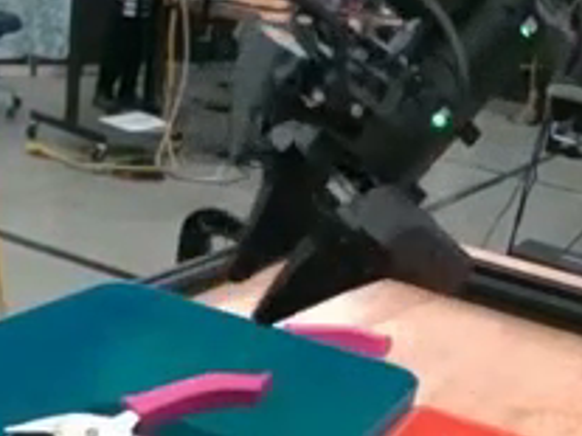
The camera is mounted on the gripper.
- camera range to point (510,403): 62 centimetres
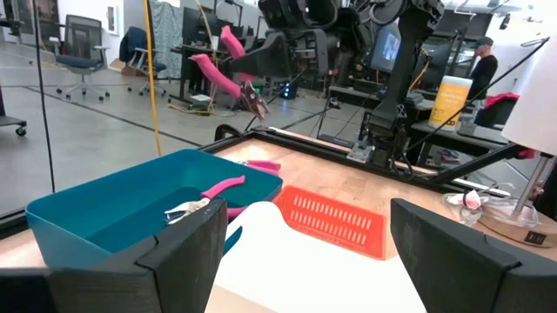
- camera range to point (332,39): 46 centimetres
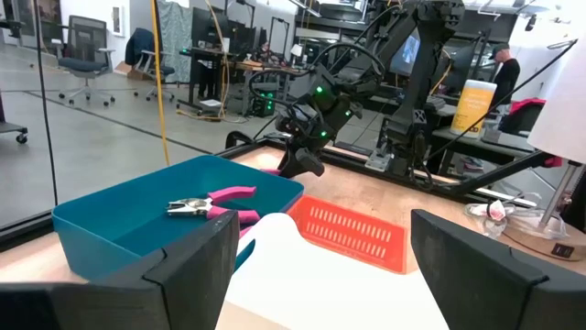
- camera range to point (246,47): 391 centimetres
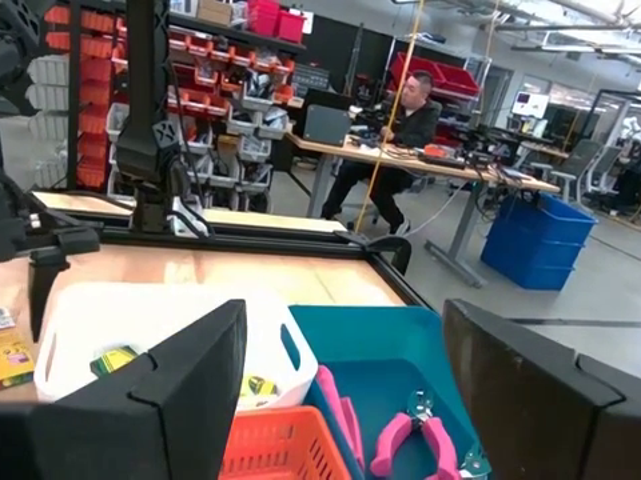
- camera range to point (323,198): 280 centimetres
